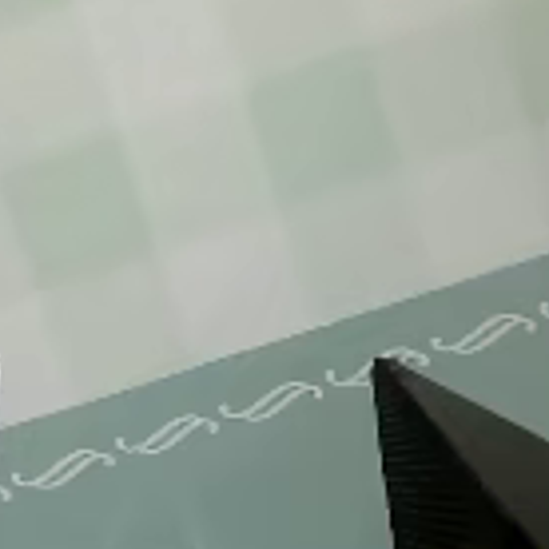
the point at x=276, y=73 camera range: 281 millimeters
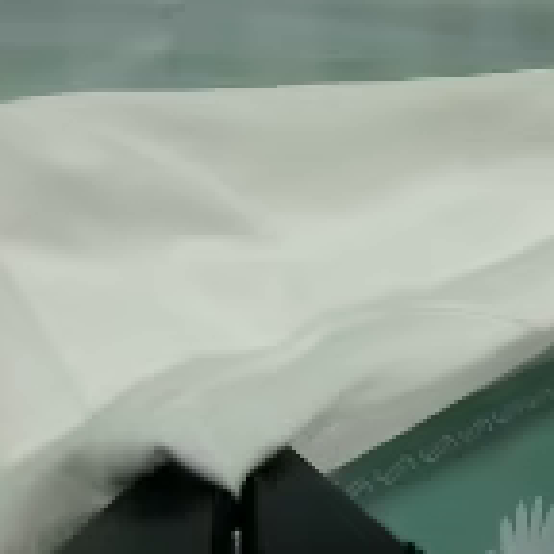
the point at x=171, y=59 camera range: 302 millimeters
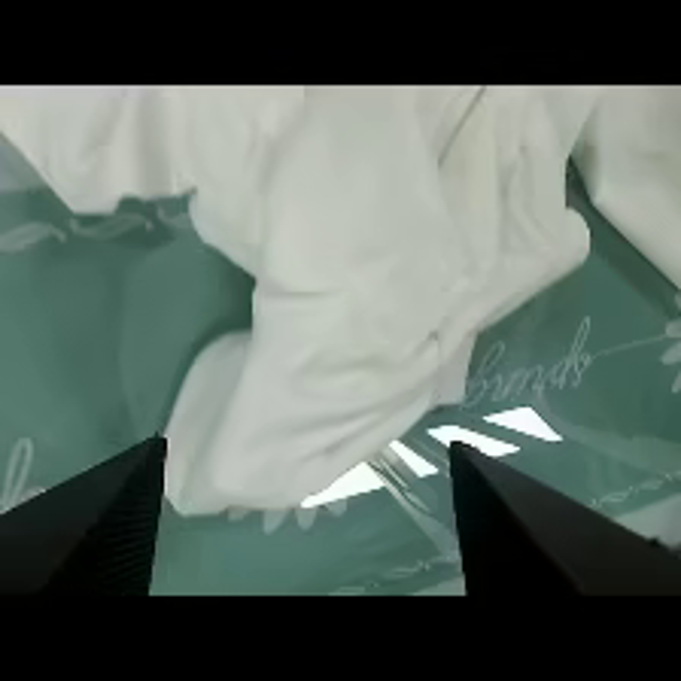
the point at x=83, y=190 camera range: 282 millimeters
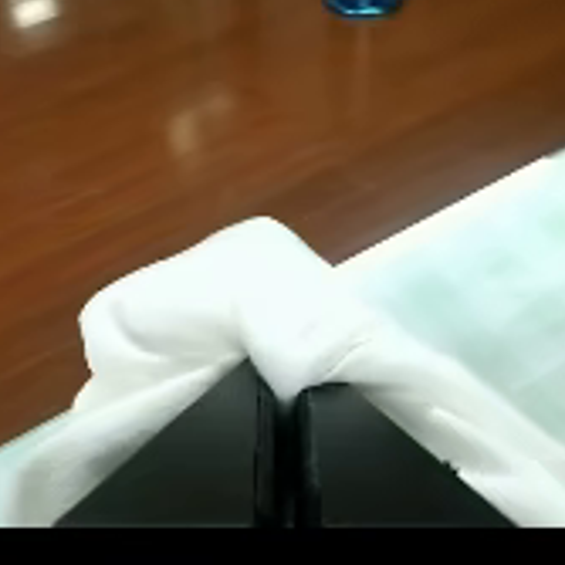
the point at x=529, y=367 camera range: 720 millimeters
